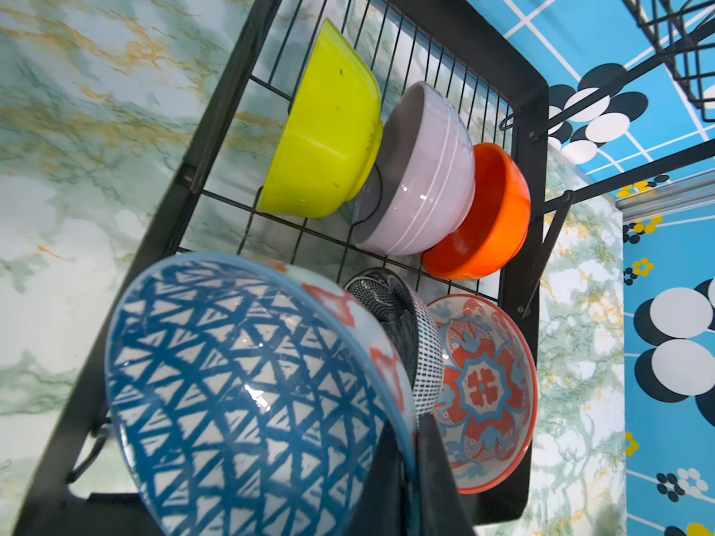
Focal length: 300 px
Operator: Estimate the distance that separates the red-blue floral bowl at (485, 394) and point (288, 493). No need to be exact. Write numbers in words.
Robot: Sixteen centimetres
Operator: Pick the farther one: the red-blue floral bowl at (485, 394) or the blue geometric bowl at (238, 394).
Robot: The red-blue floral bowl
Operator: What depth would a depth sensor at the camera report for point (81, 85)? No need to be exact. Write numbers in words.
Robot: Twenty-two centimetres
Operator: Compared to point (304, 395), how much farther from the lens is point (173, 76)? No need to be exact. Write numbers in words.
Robot: Nine centimetres
